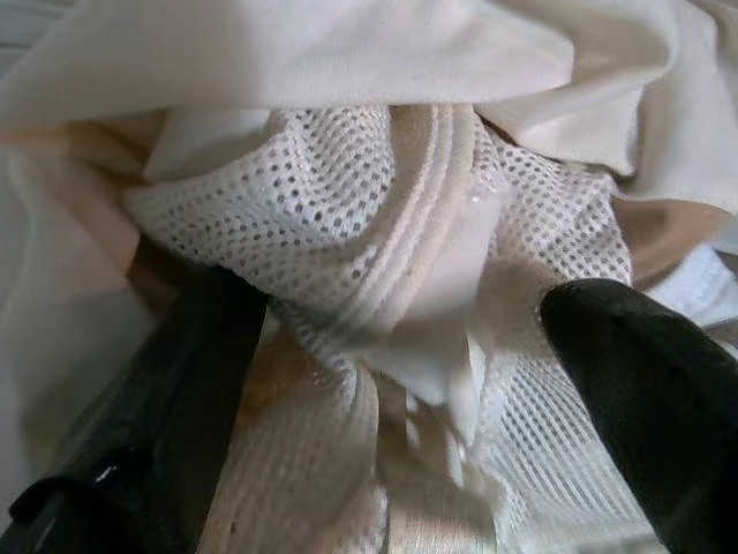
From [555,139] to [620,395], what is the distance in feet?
0.180

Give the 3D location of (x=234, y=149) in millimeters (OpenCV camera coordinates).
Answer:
(-23, -21, 80)

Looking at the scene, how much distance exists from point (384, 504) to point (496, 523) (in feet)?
0.121

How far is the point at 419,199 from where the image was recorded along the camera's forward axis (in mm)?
81

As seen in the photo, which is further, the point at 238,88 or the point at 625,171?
the point at 625,171

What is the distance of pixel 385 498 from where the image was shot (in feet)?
0.288

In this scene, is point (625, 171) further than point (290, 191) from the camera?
Yes

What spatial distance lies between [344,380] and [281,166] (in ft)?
0.138

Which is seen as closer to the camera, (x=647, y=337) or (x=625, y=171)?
(x=647, y=337)

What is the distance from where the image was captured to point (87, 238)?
0.083m

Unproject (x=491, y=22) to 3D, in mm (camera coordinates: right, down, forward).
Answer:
(22, -45, 84)

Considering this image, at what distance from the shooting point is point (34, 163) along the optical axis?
0.266 ft

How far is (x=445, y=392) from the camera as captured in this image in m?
0.100

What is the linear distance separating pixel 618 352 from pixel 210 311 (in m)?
0.068

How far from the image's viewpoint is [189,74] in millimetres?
75

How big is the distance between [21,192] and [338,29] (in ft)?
0.201

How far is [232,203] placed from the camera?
0.254ft

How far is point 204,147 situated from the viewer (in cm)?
8.0

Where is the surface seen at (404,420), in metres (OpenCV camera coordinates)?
(0.008, 0.033, 0.102)

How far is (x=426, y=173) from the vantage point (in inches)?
3.25

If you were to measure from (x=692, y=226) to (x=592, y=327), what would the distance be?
2.09 inches
